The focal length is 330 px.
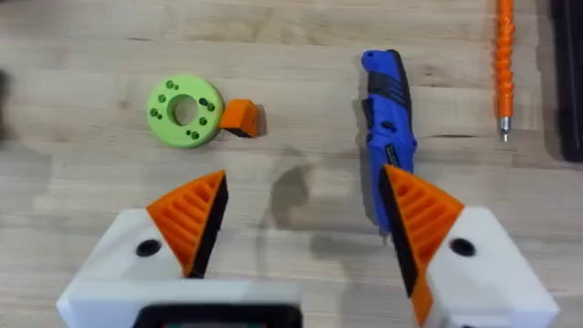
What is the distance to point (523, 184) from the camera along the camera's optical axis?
0.391 metres

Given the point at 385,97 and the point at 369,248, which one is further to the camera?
the point at 369,248

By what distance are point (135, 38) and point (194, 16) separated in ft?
0.266

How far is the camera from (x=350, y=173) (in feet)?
1.319

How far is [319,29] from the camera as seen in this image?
1.353ft

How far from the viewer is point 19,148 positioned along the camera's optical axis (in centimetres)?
42.6

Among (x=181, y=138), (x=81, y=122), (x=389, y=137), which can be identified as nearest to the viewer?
(x=389, y=137)

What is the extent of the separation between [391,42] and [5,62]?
1.621 ft

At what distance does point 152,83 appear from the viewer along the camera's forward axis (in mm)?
421

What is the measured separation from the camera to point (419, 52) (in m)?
0.405

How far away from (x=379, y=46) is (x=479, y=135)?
16.0 centimetres

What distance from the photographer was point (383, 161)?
0.361 meters

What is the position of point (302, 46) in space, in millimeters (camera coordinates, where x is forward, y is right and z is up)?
(413, 9, 140)

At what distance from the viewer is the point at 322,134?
1.332ft

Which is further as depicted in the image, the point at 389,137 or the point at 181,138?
the point at 181,138

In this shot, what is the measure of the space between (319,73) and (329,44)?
0.126ft

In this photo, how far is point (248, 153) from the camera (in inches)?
16.13

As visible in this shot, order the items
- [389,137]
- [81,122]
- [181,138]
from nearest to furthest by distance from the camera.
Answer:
1. [389,137]
2. [181,138]
3. [81,122]

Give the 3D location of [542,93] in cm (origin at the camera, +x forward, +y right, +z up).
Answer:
(39.5, 29.3, 7.8)

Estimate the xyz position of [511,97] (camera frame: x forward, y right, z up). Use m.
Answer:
(0.384, 0.249, 0.071)

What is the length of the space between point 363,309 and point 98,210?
1.134 feet

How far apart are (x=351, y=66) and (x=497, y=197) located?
23.3cm
